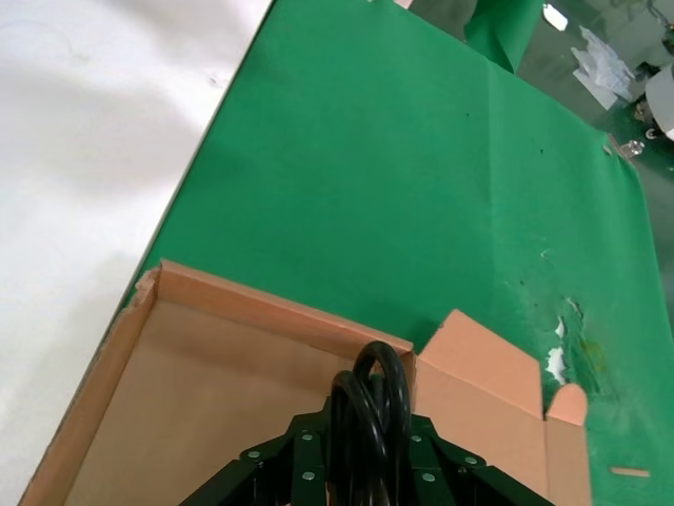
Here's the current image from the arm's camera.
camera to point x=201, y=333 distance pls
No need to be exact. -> 0.28 metres
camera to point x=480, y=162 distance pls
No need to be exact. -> 0.49 metres
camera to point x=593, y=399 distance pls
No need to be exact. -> 0.41 metres
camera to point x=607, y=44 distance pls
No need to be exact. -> 2.69 metres
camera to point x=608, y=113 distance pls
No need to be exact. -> 2.27 metres
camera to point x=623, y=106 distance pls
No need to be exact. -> 2.40 metres
